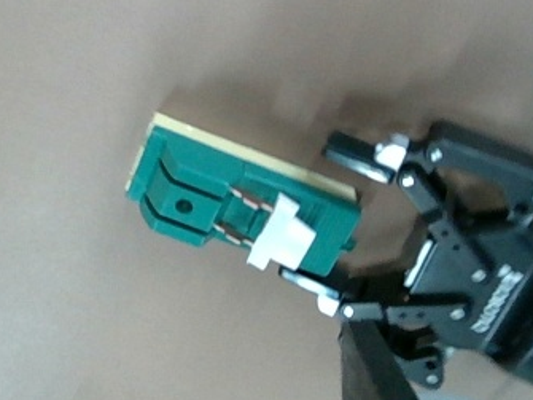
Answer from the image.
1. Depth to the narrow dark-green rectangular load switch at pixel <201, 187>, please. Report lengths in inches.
11.6
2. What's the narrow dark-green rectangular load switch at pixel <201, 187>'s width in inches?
1.9
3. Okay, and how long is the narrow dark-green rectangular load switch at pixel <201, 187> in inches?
4.8
